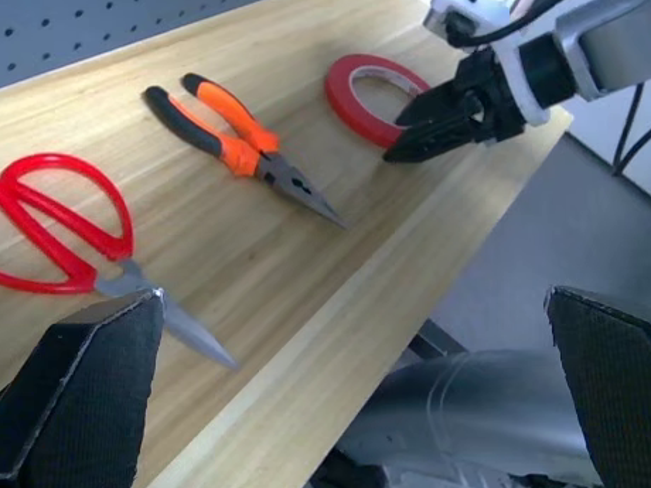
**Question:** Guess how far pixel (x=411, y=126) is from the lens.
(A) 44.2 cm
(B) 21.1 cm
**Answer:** A

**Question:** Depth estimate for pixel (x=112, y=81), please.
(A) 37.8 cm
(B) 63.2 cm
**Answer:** A

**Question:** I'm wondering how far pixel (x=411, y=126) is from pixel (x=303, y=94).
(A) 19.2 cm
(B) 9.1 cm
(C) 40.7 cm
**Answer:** B

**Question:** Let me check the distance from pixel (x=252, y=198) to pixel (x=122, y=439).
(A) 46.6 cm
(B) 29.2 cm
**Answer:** B

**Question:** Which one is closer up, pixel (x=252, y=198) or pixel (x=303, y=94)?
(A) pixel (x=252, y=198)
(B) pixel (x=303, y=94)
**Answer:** A

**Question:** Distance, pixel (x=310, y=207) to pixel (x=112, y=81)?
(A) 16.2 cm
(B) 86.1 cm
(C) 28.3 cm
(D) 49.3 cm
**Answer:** A

